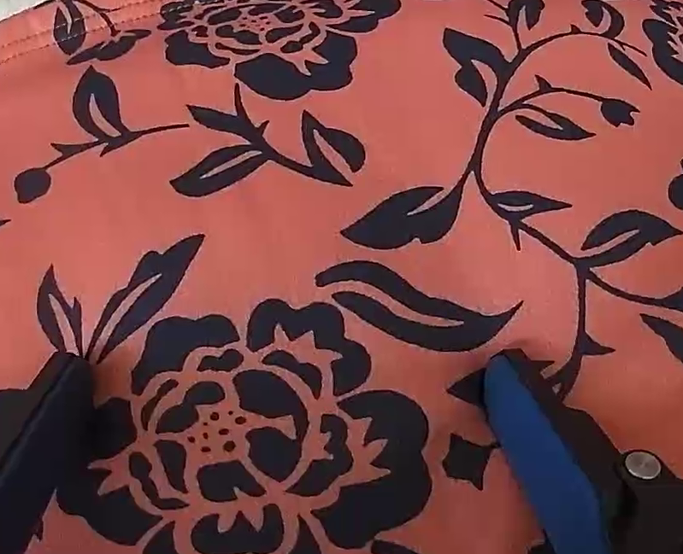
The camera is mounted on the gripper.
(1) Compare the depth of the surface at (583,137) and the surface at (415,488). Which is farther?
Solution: The surface at (583,137)
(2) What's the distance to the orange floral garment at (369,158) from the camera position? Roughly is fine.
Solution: 13 centimeters
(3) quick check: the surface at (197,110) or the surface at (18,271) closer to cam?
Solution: The surface at (18,271)
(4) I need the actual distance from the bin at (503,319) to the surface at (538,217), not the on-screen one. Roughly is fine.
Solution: Bin not visible
